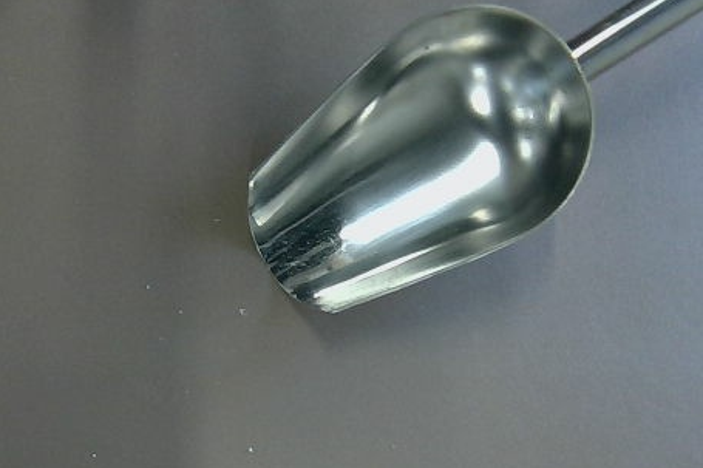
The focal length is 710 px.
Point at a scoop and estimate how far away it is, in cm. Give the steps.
Position in the image: (421, 162)
Endpoints: (427, 19), (573, 189)
Apparent size = sqrt((573 - 427)^2 + (189 - 19)^2) = 224 px
Real size ≈ 9.1 cm
Depth = focal length * real size / apparent size = 710 * 9.1 / 224 = 28.8 cm
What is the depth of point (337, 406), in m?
0.325
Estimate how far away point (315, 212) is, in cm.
30.9
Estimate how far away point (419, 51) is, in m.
0.293
